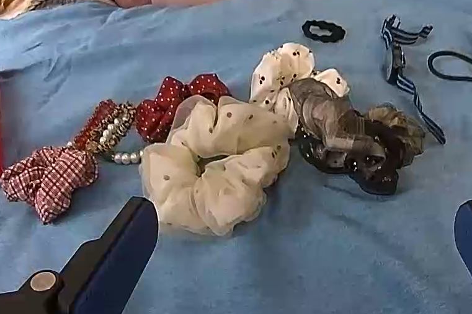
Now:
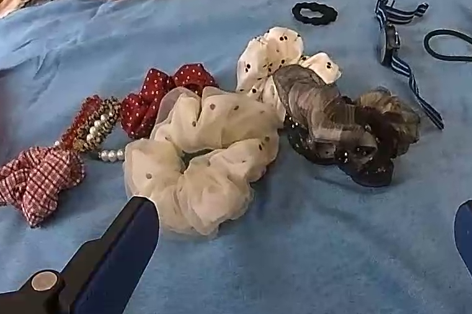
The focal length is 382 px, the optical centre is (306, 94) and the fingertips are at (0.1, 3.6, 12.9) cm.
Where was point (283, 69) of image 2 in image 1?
[297, 82]
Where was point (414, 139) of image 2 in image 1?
[418, 151]
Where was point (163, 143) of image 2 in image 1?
[179, 147]
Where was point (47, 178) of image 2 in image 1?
[62, 176]
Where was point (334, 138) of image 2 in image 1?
[346, 147]
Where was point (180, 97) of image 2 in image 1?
[197, 105]
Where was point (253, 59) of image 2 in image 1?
[268, 72]
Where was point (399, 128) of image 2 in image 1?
[405, 140]
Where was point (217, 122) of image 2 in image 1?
[233, 130]
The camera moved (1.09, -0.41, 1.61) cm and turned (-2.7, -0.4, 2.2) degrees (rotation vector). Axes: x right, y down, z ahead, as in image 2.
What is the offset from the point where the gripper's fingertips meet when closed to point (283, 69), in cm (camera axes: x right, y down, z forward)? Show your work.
Same point in image 1: (297, 82)
Lens distortion: small
Corrected for the turn = (297, 82) rotated by (2.7, 0.4, -2.2) degrees = (299, 64)
Shift in x = 299 − 283 = 16 px
Pixels from centre = 299 − 306 = -7 px
Depth = (focal length × move right − pixels from centre × move ahead) ÷ shift = (382 × 1.09 − (-7) × 1.61) ÷ 16 = (416.38 − (-11.27)) ÷ 16 = 427.65 ÷ 16 = 26.7 cm
Right of the camera = (x − centre x) × depth ÷ focal length = (283 − 306) × 26.7 ÷ 382 = -1.6 cm
Down from the camera = (y − centre y) × depth ÷ focal length = (69 − 94) × 26.7 ÷ 382 = -1.7 cm
From the fingertips = (right, down, depth) − fingertips = (-1.6, -1.7, 26.7) − (0.1, 3.6, 12.9) = (-1.7, -5.3, 13.8) cm
If I closed now, would that point be between the fingertips? no
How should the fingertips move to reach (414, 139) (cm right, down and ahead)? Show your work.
Same point in image 1: (418, 151)
Lens distortion: too large to triangulate
Depth by eye ≈ 23.6 cm
Right of the camera ≈ 6.9 cm
Down from the camera ≈ 2.9 cm
From the fingertips = (right, down, depth) − fingertips = (6.9, 2.9, 23.6) − (0.1, 3.6, 12.9) = (6.8, -0.7, 10.7) cm
If I closed now, would that point be between the fingertips? no
